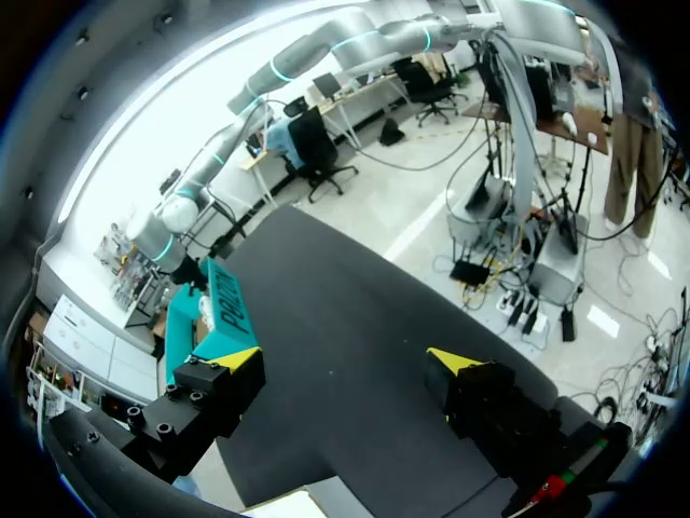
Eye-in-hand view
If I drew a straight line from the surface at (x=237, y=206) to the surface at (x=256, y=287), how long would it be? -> 8.9 feet
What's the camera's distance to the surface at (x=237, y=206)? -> 9.7 feet
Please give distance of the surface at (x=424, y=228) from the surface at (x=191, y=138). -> 9.7 feet
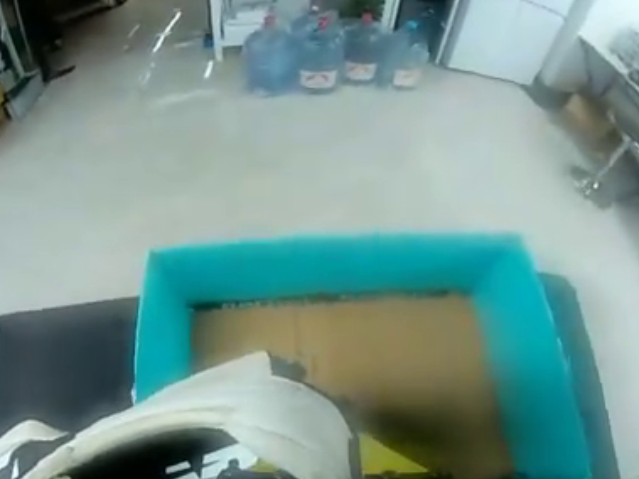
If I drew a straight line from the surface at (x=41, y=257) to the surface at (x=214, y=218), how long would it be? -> 3.2 feet
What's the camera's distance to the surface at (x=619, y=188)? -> 6.4 feet
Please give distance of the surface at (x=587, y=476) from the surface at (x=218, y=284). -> 1.5 feet
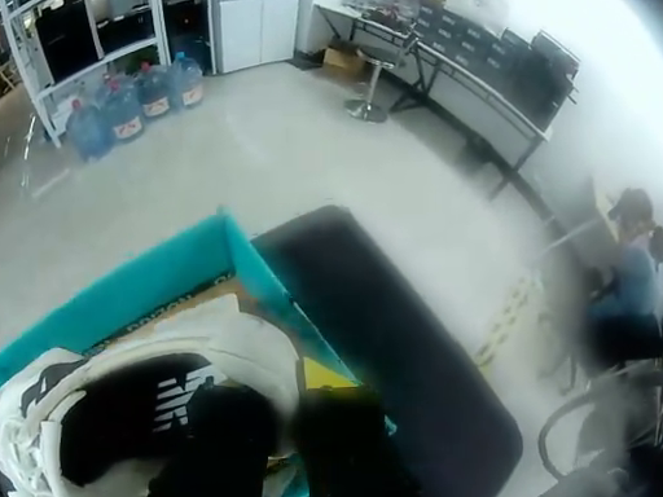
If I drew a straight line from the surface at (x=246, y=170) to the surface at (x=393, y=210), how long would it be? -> 3.0 feet
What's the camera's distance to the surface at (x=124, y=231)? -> 3.9 feet
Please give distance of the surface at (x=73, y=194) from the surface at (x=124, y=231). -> 2.1 feet
